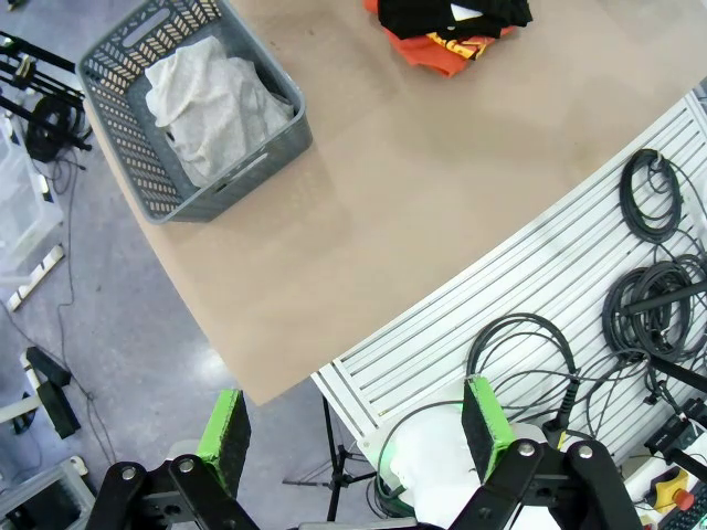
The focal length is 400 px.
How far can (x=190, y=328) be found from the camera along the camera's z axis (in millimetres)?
1454

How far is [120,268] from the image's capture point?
146.5cm

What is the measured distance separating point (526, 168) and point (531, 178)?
1.6cm

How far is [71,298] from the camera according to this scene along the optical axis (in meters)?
1.485

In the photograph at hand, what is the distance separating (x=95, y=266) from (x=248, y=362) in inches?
52.91

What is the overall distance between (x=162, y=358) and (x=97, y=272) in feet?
1.559

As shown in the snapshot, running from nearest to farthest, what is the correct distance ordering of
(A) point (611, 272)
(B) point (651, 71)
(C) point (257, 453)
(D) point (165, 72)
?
(D) point (165, 72) → (B) point (651, 71) → (A) point (611, 272) → (C) point (257, 453)

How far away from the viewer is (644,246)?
637 mm

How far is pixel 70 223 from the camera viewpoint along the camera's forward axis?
58.12 inches

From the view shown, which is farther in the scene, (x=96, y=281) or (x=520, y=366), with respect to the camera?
(x=96, y=281)

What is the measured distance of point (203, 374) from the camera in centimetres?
145.7

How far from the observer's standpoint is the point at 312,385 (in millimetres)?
1437

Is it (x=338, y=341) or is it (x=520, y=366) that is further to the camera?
(x=520, y=366)

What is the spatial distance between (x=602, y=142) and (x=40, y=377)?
2.281 m

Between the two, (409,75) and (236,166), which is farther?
(409,75)

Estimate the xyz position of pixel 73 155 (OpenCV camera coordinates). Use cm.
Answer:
(-127.6, -51.0, 146.7)

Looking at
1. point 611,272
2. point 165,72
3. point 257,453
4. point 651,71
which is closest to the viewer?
point 165,72

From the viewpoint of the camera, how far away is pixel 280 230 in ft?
1.737

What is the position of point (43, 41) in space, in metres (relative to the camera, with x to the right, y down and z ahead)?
(-1.721, -1.256, 1.472)

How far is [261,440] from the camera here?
1.451 m

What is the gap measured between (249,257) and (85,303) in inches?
55.54

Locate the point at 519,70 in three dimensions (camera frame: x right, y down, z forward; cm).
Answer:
(24.8, -28.9, 50.4)

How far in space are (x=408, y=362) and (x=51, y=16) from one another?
8.393ft
